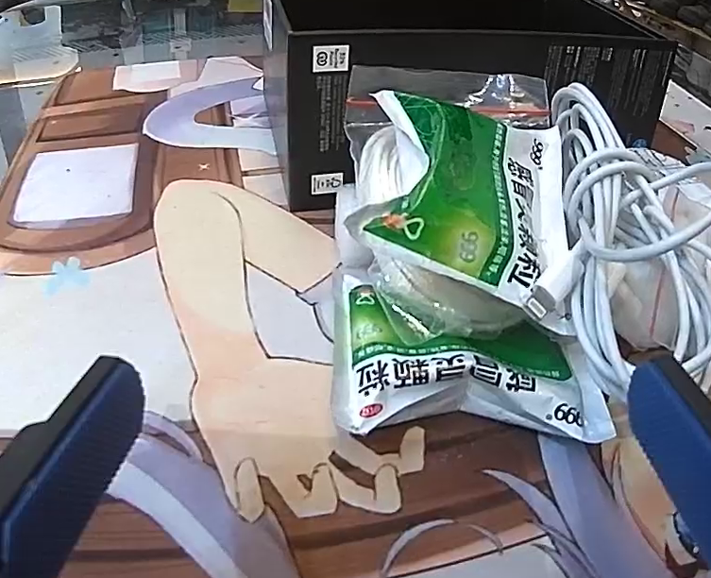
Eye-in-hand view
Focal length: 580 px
> How much is the distance from the spot at pixel (x=387, y=45) to the spot at pixel (x=289, y=500)?
A) 8.1 centimetres
B) 28.5 centimetres
C) 4.3 centimetres
D) 15.2 centimetres
D)
> Tell me which of the spot at pixel (x=320, y=10) and the spot at pixel (x=415, y=418) is more distant from the lens.
A) the spot at pixel (x=320, y=10)
B) the spot at pixel (x=415, y=418)
A)
> Which of the two, the spot at pixel (x=179, y=156) or the spot at pixel (x=396, y=502), is further from the camera?
A) the spot at pixel (x=396, y=502)
B) the spot at pixel (x=179, y=156)
B)
